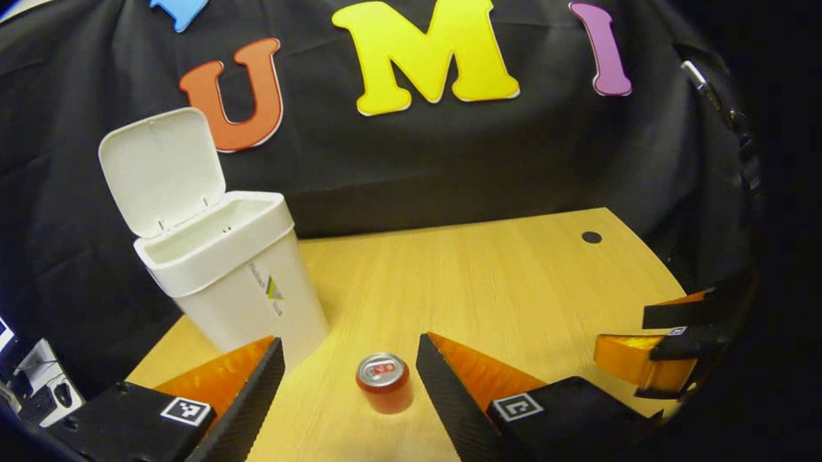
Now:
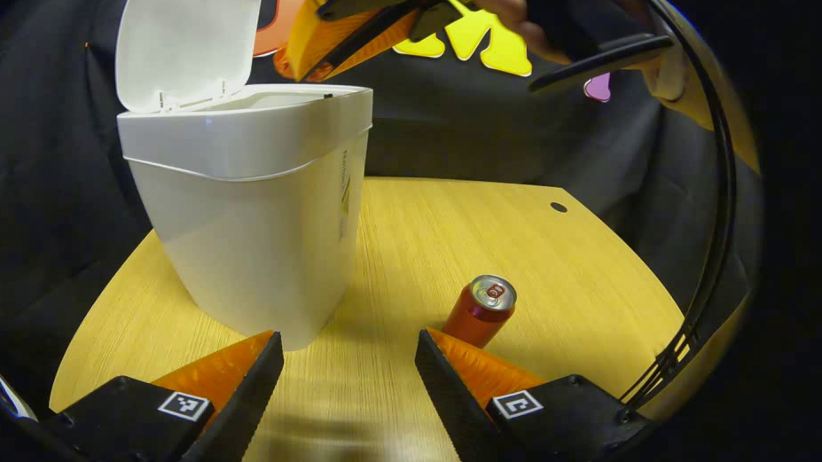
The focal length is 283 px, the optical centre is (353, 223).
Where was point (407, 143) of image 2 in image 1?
[413, 195]
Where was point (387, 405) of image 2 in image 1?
[315, 435]
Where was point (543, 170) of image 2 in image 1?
[576, 192]
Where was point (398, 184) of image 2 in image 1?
[411, 238]
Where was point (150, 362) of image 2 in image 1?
hidden
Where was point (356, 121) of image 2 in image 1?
[259, 240]
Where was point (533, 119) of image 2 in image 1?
[541, 142]
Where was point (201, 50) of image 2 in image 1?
[175, 183]
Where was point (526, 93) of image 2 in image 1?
[521, 117]
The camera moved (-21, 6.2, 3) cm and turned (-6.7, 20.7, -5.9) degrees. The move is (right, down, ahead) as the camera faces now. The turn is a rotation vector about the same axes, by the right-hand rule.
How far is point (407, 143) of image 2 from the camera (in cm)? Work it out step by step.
In image 1: (413, 195)
Lens distortion: too large to triangulate
Depth ≈ 58.7 cm
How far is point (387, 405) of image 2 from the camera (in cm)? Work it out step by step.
In image 1: (315, 435)
Lens distortion: too large to triangulate
Depth ≈ 22.7 cm
